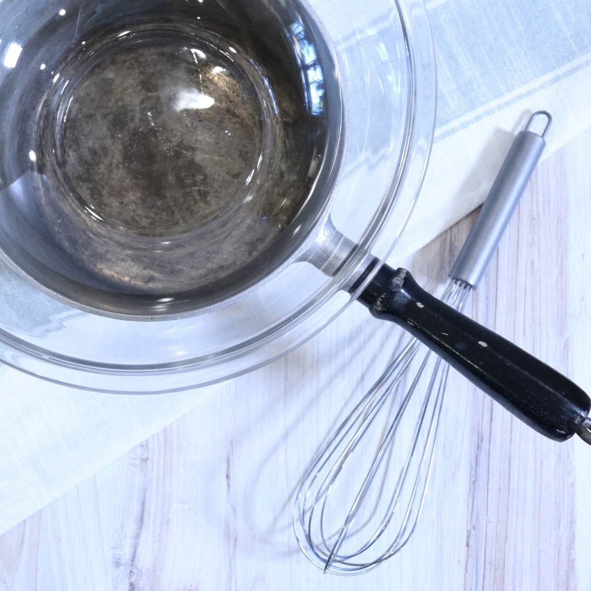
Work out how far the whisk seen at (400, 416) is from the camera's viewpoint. 48.6 cm
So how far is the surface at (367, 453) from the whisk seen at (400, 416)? 2.6 cm
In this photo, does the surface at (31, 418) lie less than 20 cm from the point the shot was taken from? No
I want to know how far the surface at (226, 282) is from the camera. 45.8 cm
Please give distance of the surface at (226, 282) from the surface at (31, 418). 12.0 cm
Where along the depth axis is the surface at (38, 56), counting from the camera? 46.5 cm
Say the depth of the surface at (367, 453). 48.8 cm
